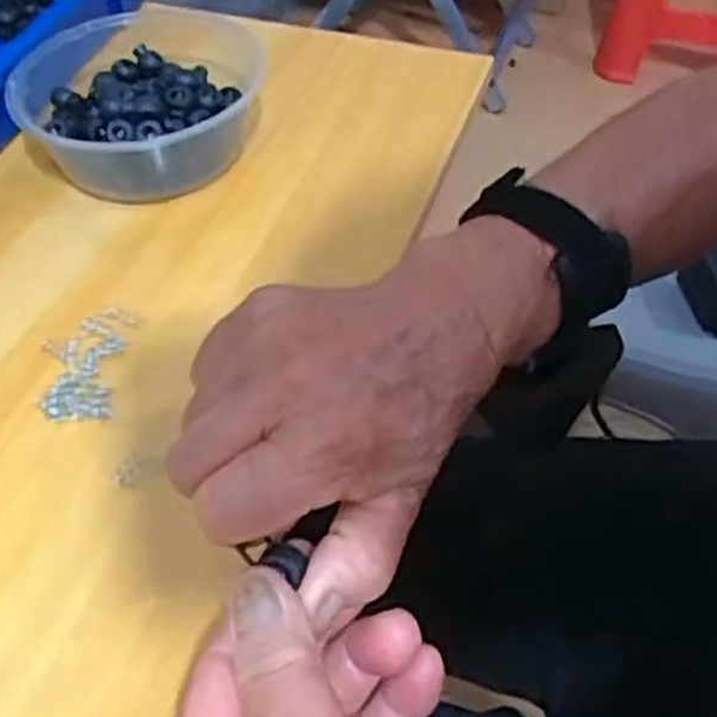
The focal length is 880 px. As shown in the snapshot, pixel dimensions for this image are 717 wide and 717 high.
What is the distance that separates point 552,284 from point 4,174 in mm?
360

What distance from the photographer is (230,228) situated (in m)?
0.472

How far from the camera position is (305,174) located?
0.499m

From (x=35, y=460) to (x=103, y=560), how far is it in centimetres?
5.9

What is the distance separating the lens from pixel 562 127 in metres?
1.534

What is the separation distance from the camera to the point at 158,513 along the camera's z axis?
0.368 m

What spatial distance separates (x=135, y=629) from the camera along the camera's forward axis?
0.341 metres

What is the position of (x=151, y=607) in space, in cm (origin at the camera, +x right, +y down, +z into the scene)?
(-7.8, 9.2, 34.6)

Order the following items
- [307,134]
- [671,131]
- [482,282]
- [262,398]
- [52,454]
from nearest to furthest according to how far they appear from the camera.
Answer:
[262,398] < [482,282] < [671,131] < [52,454] < [307,134]

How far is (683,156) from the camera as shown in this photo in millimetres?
339

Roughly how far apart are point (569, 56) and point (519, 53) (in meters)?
0.110

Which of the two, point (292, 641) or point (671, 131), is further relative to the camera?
point (671, 131)

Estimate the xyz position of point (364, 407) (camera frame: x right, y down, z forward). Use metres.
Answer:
(0.002, 0.014, 0.270)

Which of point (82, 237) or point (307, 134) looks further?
point (307, 134)

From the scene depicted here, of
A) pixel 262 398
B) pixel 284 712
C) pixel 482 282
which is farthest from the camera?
pixel 482 282

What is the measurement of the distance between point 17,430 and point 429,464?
20.6 centimetres

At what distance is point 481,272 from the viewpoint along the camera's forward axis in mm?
312

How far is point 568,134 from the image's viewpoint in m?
1.540

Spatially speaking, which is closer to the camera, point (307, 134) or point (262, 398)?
point (262, 398)

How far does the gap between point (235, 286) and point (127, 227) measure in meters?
0.078

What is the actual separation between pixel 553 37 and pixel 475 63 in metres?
1.031

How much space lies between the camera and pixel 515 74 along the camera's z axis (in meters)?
1.480

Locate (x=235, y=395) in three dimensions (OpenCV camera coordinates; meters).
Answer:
(-0.038, 0.010, 0.276)
